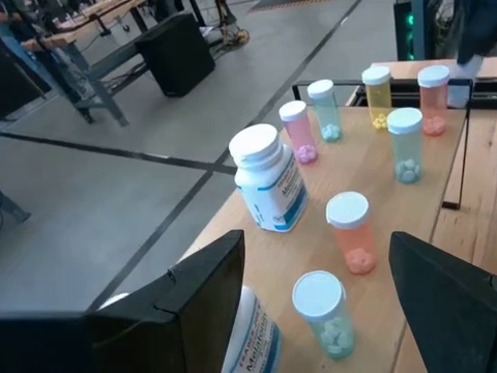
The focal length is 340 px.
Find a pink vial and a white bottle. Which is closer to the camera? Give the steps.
Pink vial: at (347, 207), depth ≈ 20.8 cm
White bottle: at (268, 177), depth ≈ 25.2 cm
Depths: 20.8 < 25.2
Answer: pink vial
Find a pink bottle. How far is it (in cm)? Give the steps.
Location: (434, 74)
Edges: (433, 66), (433, 135)
Size in pixels = 135 − 66 = 69 px
Physical size ≈ 6.3 cm
Depth = focal length × physical size ÷ size in pixels = 340 × 6.3 ÷ 69 = 31.0 cm
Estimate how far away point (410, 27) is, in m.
1.90
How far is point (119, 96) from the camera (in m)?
3.61
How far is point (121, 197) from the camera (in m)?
2.23
